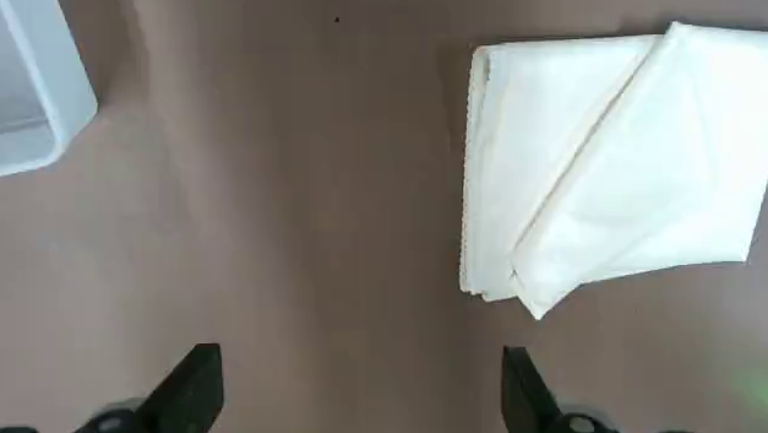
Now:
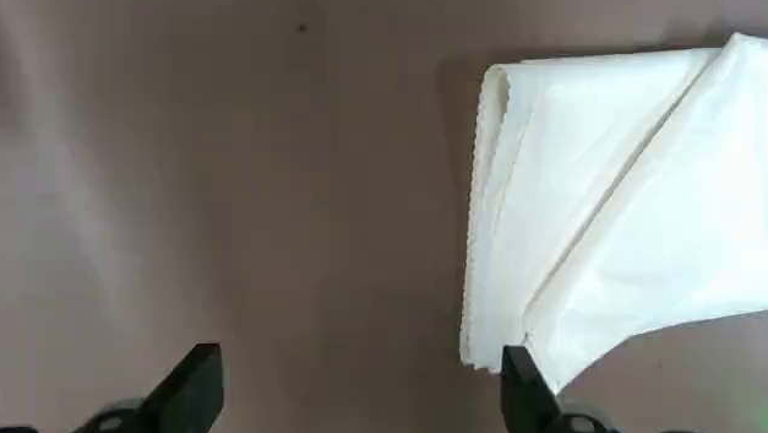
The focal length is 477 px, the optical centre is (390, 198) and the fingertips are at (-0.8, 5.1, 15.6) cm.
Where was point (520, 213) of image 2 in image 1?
[505, 166]
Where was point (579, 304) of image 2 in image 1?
[556, 241]
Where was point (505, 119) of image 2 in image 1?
[487, 90]
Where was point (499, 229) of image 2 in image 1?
[488, 178]
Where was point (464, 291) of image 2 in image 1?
[462, 230]
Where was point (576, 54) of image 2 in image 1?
[546, 39]
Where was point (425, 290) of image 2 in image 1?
[431, 228]
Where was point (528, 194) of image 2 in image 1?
[510, 150]
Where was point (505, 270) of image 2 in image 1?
[495, 213]
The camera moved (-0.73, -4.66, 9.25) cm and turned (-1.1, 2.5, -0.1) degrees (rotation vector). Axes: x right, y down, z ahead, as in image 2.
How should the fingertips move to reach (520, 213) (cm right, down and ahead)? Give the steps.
In image 1: (505, 166)
Lens distortion: small
Without the rotation = (505, 166) rotated by (1.1, -2.5, 0.1) degrees = (483, 157)
Parallax in y = 157 - 213 = -56 px
Pixels from centre = 157 - 198 = -41 px
Depth = (focal length × move down - pixels from centre × move ahead) / parallax = (477 × (-4.66) - (-41) × 9.25) / (-56) = (-2222.82 - (-379.25)) / (-56) = -1843.57 / (-56) = 32.9 cm
Right of the camera = (x - centre x) × depth / focal length = (520 - 390) × 32.9 / 477 = 9.0 cm
Down from the camera = (y - centre y) × depth / focal length = (213 - 198) × 32.9 / 477 = 1.0 cm
Offset = (right, down, depth) - fingertips = (9.0, 1.0, 32.9) - (-0.8, 5.1, 15.6) = (9.8, -4.1, 17.3) cm
Between the fingers? no
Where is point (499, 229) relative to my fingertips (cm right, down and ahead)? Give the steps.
In image 1: (488, 178)
Lens distortion: small
Without the rotation = (488, 178) rotated by (1.1, -2.5, 0.1) degrees = (467, 169)
Parallax in y = 169 - 229 = -60 px
Pixels from centre = 169 - 198 = -29 px
Depth = (focal length × move down - pixels from centre × move ahead) / parallax = (477 × (-4.66) - (-29) × 9.25) / (-60) = (-2222.82 - (-268.25)) / (-60) = -1954.57 / (-60) = 32.6 cm
Right of the camera = (x - centre x) × depth / focal length = (499 - 390) × 32.6 / 477 = 7.4 cm
Down from the camera = (y - centre y) × depth / focal length = (229 - 198) × 32.6 / 477 = 2.1 cm
Offset = (right, down, depth) - fingertips = (7.4, 2.1, 32.6) - (-0.8, 5.1, 15.6) = (8.2, -3.0, 17.0) cm
Between the fingers? no
